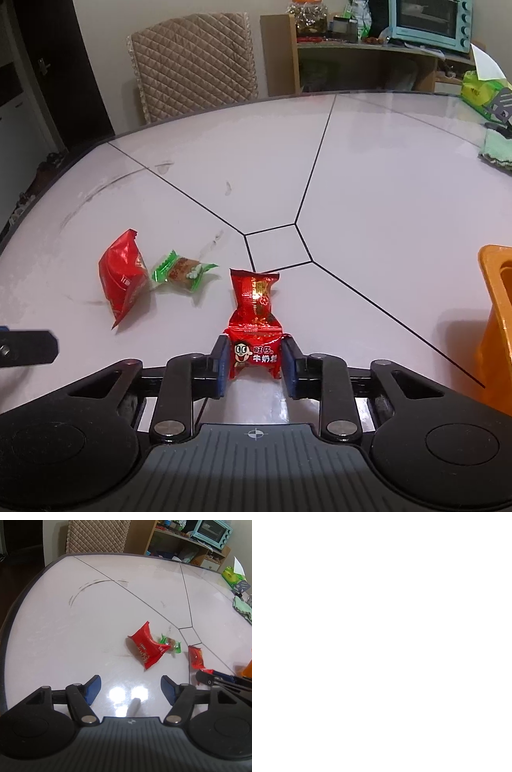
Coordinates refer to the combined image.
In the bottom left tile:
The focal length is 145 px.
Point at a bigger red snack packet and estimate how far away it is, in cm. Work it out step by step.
Location: (147, 649)
Edges: (137, 630), (159, 659)
Span in pixels = sqrt((159 - 137)^2 + (659 - 630)^2) = 36 px
True span: about 5.6 cm
Distance from the camera = focal length * true span / span in pixels = 145 * 5.6 / 36 = 22.6 cm
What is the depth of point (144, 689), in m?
0.210
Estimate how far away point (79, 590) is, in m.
0.293
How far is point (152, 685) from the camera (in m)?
0.217
